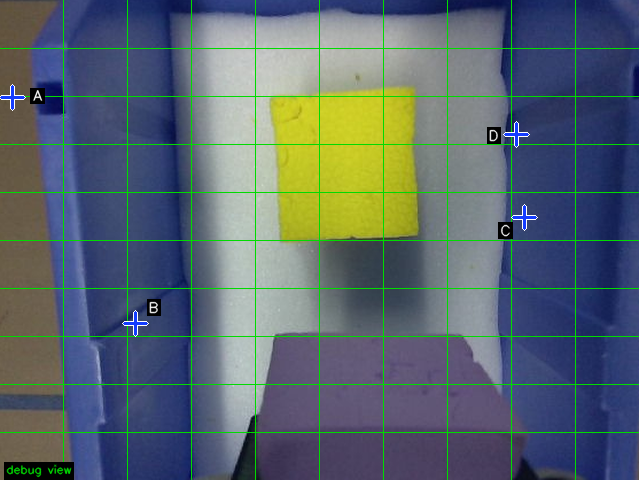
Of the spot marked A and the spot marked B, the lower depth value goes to the spot marked B.
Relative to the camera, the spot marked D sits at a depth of 0.262 m.
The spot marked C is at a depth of 0.254 m.
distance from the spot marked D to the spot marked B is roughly 0.197 m
